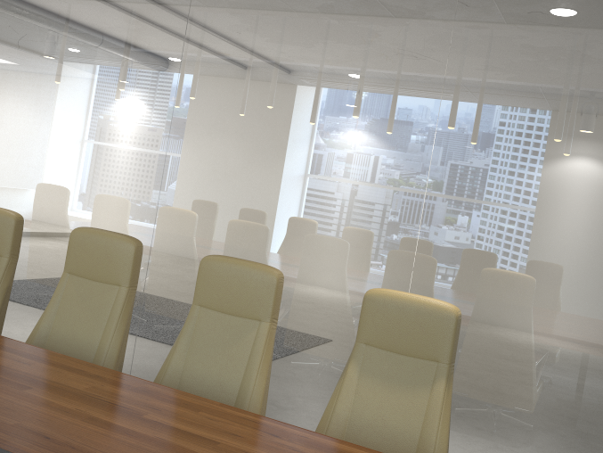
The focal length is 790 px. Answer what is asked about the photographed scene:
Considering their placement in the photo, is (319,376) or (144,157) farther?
(144,157)

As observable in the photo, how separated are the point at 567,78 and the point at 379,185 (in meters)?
1.33

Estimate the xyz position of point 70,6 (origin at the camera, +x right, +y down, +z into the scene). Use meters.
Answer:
(-1.89, -1.80, 6.30)

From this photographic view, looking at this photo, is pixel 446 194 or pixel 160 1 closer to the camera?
pixel 446 194

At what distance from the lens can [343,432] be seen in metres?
3.48

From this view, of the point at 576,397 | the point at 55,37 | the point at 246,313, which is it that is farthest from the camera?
the point at 55,37

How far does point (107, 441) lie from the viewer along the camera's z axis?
2483mm

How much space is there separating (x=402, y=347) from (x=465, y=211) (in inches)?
72.1

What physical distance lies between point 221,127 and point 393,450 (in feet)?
10.0

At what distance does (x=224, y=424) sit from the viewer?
2878 mm

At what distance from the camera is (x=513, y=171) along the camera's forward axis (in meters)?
5.02

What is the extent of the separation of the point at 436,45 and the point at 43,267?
11.6 feet

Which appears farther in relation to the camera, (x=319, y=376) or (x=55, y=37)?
(x=55, y=37)

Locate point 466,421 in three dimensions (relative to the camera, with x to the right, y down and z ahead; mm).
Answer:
(1024, 1213, 5099)

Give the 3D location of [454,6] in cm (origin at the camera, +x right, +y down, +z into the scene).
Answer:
(99, -143, 516)

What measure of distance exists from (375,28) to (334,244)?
58.9 inches

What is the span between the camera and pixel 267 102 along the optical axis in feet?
18.5

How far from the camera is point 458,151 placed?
514 centimetres

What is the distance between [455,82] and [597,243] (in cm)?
131

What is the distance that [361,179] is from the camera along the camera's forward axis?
5374 millimetres

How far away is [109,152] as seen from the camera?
6.13 meters

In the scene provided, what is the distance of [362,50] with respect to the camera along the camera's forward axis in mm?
5387

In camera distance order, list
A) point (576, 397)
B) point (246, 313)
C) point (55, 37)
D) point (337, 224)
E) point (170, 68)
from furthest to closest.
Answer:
point (55, 37) > point (170, 68) > point (337, 224) > point (576, 397) > point (246, 313)
